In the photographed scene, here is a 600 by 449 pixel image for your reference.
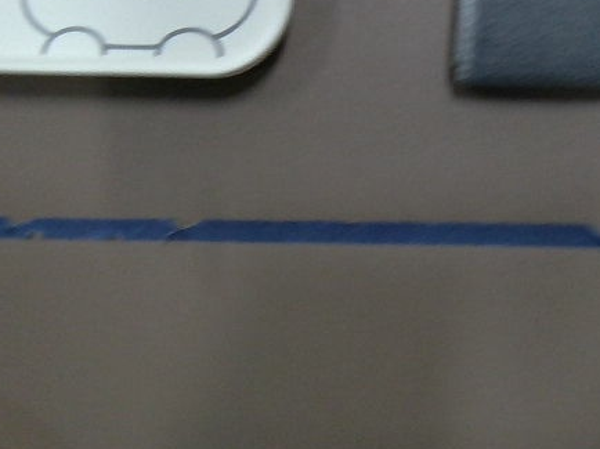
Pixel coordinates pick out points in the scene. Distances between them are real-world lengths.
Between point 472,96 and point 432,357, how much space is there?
113 mm

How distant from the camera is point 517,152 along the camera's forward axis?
10.38 inches

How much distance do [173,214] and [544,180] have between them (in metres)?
0.161

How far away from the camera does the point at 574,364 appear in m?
0.258

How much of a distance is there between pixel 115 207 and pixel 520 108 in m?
0.183

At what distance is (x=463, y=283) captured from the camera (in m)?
0.267

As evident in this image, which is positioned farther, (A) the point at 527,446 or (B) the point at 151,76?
(B) the point at 151,76

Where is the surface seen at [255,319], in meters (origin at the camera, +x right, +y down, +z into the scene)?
(-0.019, 0.041, 0.282)

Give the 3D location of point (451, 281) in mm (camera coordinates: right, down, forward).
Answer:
(64, 24, 268)

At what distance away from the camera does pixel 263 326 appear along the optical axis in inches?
11.07

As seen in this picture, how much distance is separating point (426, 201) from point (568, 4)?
0.327 feet

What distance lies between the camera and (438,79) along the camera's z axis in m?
0.270

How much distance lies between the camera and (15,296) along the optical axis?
30.2cm

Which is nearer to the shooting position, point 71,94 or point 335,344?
point 335,344

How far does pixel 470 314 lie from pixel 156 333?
5.36 inches

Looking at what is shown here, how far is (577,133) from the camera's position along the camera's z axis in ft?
0.850

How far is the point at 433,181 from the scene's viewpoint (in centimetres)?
27.0

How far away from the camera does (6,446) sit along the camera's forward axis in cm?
30.2

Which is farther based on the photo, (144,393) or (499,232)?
(144,393)

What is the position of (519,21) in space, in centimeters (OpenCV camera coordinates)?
(9.0, -8.4, 25.2)

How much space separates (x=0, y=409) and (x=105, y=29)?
17.7 cm
